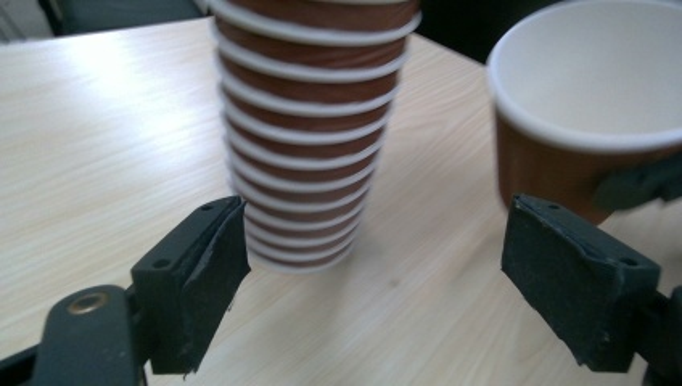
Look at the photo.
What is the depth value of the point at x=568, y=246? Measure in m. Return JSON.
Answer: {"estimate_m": 0.073}
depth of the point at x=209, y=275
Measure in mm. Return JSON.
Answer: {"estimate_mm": 76}
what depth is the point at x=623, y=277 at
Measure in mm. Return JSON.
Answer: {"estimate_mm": 62}
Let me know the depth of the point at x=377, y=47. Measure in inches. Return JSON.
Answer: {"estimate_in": 5.1}
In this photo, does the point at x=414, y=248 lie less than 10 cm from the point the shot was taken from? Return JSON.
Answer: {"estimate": false}
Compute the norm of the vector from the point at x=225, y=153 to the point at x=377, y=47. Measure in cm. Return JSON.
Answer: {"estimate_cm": 19.7}
